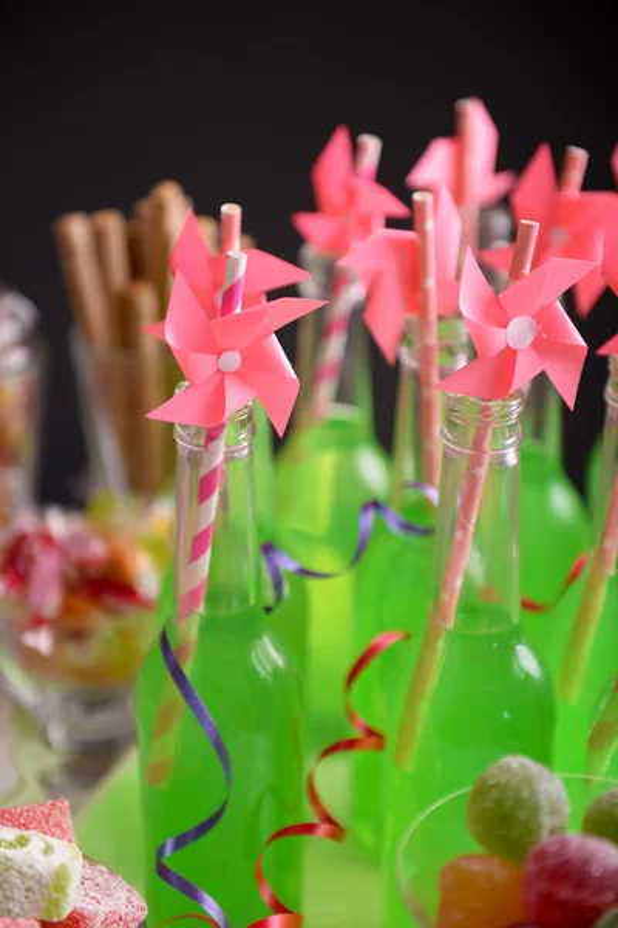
the glass bottle at pixel (397, 566) camera depth: 29.6 inches
depth of the wafer stick at pixel (144, 387): 39.6 inches
camera range to the pink striped straw at pixel (198, 557): 25.2 inches
